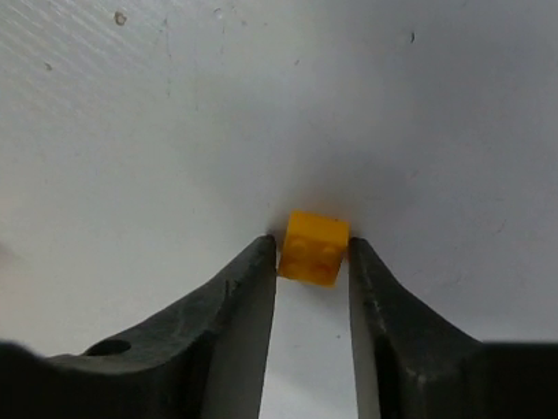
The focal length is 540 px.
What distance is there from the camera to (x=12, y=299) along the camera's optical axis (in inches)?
7.08

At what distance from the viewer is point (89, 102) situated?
5.29 inches

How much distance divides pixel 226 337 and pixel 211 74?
6.4 cm

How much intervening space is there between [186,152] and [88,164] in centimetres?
2.7

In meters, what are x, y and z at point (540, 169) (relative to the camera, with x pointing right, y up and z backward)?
(0.065, 0.010, -0.127)

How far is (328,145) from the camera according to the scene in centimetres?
13.2

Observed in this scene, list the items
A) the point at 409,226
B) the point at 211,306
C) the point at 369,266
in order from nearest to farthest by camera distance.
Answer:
the point at 211,306
the point at 369,266
the point at 409,226

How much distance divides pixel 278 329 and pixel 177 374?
0.357 feet

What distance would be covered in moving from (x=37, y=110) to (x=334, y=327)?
10.3cm

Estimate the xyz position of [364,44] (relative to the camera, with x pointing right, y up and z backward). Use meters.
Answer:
(0.019, 0.036, -0.116)

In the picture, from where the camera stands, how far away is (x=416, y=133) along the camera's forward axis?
0.127 m

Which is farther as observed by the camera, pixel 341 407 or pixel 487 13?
pixel 341 407

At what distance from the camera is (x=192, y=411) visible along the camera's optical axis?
0.069 metres

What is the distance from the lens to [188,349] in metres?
0.077

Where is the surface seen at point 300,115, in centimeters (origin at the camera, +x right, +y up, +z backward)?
(0.5, 2.2, -12.8)

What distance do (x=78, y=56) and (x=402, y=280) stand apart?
103mm

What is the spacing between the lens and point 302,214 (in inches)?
5.67

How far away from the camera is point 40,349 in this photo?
194 mm

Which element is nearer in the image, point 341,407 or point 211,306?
point 211,306

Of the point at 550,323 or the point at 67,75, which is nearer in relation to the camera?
the point at 67,75

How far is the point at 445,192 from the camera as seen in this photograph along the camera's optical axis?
0.442 ft

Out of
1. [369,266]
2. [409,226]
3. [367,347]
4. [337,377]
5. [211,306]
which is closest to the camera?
[367,347]

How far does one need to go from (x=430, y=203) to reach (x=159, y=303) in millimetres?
89
